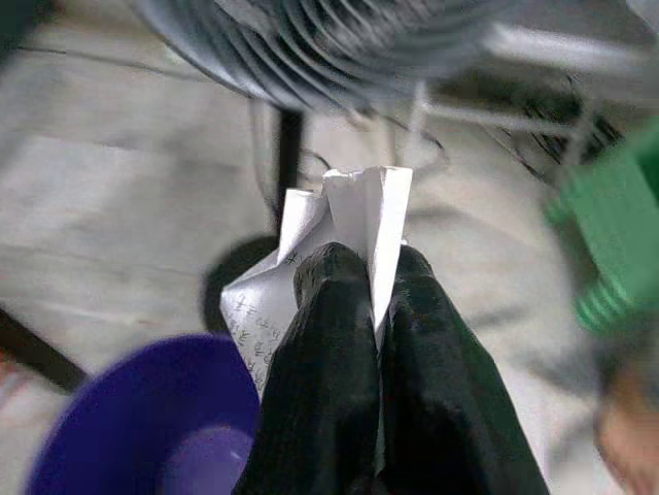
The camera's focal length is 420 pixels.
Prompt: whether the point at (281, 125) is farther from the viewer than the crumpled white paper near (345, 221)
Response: yes

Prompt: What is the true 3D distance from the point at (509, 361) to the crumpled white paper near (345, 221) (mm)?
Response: About 817 mm.

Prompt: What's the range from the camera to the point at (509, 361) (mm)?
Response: Around 808 mm.

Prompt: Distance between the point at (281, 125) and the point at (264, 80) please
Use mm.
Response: About 171 mm, straight-line.

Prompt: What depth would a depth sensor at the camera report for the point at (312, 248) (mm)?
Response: That's 123 mm.

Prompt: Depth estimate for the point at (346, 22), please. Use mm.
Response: 254 mm from the camera.

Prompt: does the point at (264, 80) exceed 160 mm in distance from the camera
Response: yes

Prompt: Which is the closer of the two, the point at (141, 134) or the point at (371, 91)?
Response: The point at (371, 91), by the look of it.

